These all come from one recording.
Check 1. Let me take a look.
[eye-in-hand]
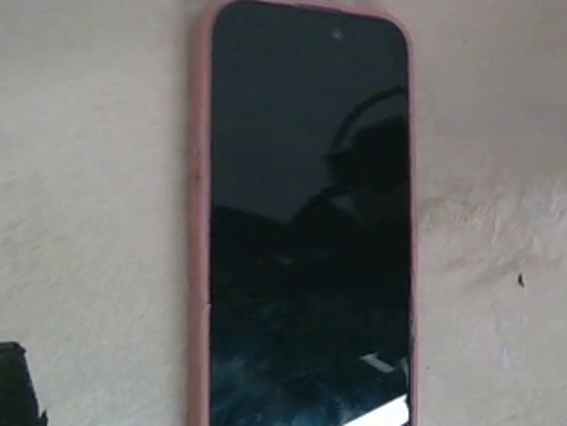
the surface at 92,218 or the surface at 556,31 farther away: The surface at 556,31.
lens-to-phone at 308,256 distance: 0.216 m.
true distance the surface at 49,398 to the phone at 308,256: 0.079 m.
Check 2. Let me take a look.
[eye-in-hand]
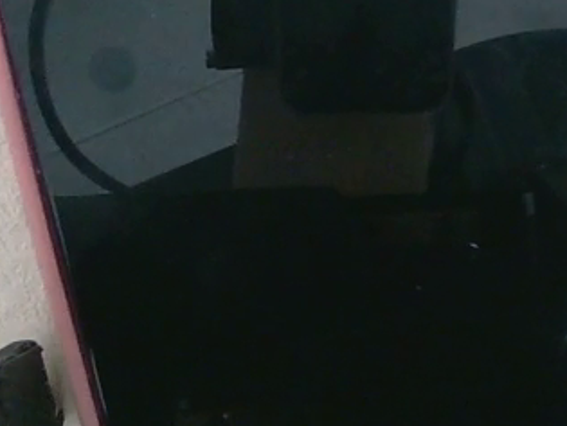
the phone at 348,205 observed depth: 0.087 m.
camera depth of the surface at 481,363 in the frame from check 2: 0.091 m.
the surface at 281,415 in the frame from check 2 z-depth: 0.094 m.
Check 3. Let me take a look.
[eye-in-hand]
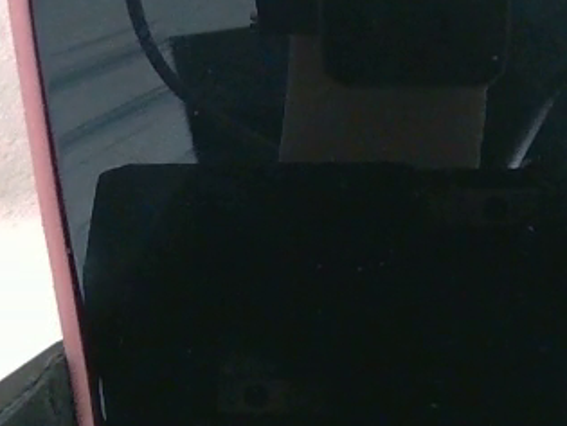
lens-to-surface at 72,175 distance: 0.088 m.
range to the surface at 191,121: 0.085 m.
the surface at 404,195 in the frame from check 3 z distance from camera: 0.084 m.
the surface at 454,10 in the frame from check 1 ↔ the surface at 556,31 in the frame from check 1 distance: 0.056 m.
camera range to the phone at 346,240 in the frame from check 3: 0.086 m.
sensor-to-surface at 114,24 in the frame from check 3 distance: 0.083 m.
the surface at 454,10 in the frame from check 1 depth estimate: 0.251 m.
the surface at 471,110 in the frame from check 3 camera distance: 0.080 m.
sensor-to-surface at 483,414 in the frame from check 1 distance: 0.261 m.
